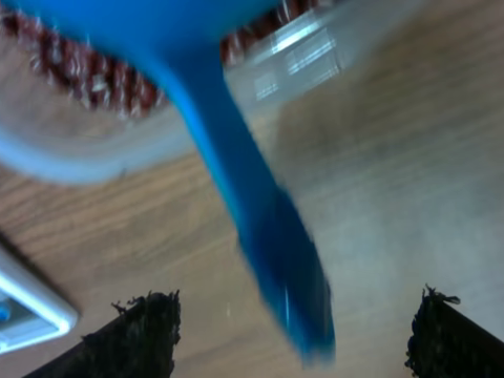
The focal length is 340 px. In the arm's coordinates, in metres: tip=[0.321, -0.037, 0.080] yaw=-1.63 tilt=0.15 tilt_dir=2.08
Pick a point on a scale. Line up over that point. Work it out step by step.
Scale: at (20, 315)
Spot straight below the gripper: (323, 173)
Offset right in the image ≈ -0.209 m
Offset up in the image ≈ -0.118 m
Image right, in the arm's axes = (cos(yaw), sin(yaw)) = (cos(-1.63), sin(-1.63)) = (-0.059, -0.998)
Image up, in the arm's axes = (-sin(yaw), cos(yaw)) = (0.998, -0.059)
Move = offset right × image right + offset up × image up = -0.209 × (-0.059, -0.998) + (-0.118) × (0.998, -0.059) = (-0.105, 0.216) m
Goal = tip + move = (0.321, -0.037) + (-0.105, 0.216) = (0.216, 0.179) m
Distance to move = √((-0.105)² + 0.216²) = 0.240 m
Lined up already (within 0.02 m)? 0.240 ≥ 0.02, so no
